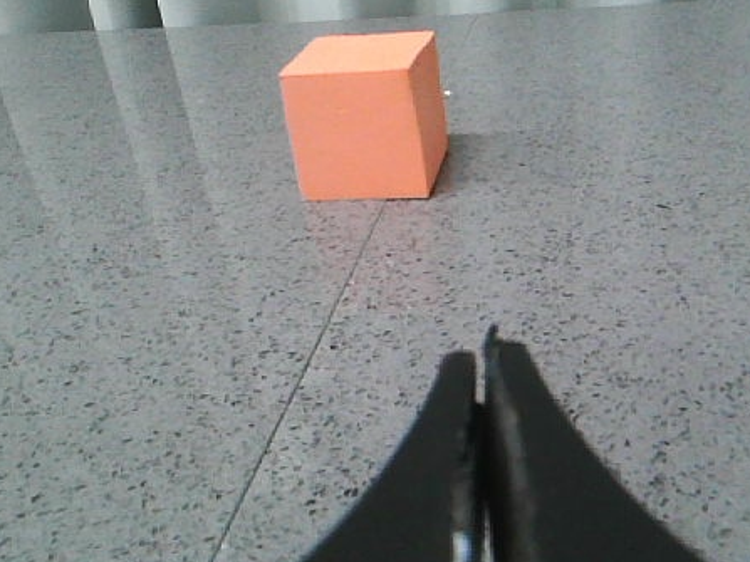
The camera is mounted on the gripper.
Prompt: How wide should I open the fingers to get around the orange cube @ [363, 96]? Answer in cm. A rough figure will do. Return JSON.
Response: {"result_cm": 8}

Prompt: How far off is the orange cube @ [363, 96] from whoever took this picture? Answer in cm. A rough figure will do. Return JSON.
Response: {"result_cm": 36}

